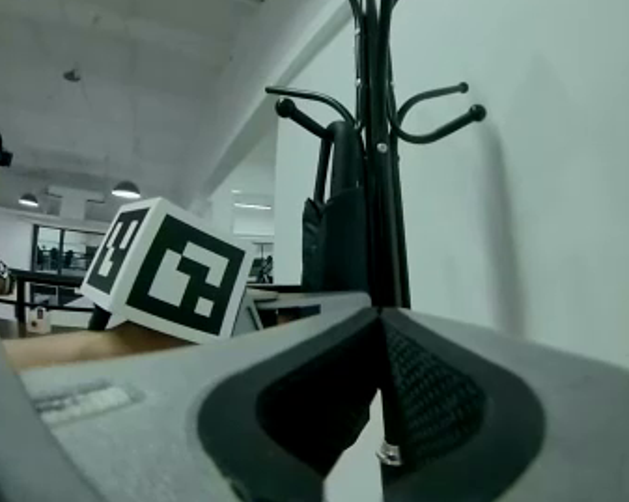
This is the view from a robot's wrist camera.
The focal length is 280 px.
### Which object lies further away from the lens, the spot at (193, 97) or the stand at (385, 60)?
spot at (193, 97)

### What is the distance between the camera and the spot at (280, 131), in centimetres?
147

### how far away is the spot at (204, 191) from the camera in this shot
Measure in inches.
182

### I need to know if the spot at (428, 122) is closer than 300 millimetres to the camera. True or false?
False.

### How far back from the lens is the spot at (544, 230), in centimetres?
39

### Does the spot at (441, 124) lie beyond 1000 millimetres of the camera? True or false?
False.

